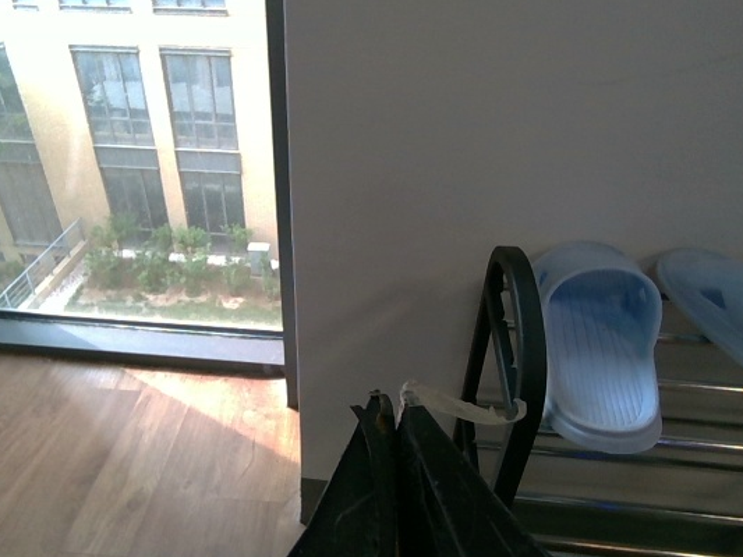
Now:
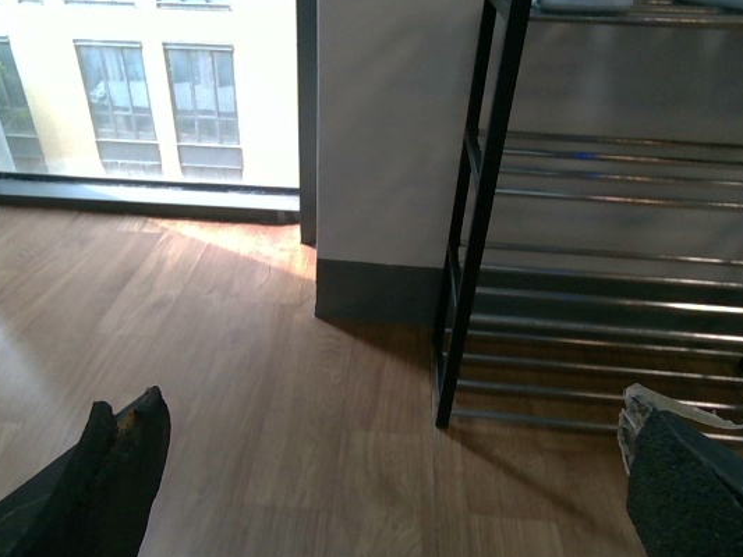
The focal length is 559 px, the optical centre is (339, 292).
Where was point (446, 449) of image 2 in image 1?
hidden
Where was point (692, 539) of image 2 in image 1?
on the gripper
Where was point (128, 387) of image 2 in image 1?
hidden
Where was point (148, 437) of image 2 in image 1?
on the gripper
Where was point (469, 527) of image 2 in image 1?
out of view
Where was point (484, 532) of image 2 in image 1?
out of view
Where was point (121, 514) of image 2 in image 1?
on the gripper
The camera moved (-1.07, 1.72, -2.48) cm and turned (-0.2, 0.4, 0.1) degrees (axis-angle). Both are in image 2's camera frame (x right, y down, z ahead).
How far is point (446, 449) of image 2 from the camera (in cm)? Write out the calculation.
Match in image 1: hidden, so can't triangulate
Estimated depth ~ 75.0 cm
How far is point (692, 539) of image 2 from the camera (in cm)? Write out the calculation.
Match in image 1: it moves with the camera, so can't triangulate
Estimated depth ~ 8.0 cm
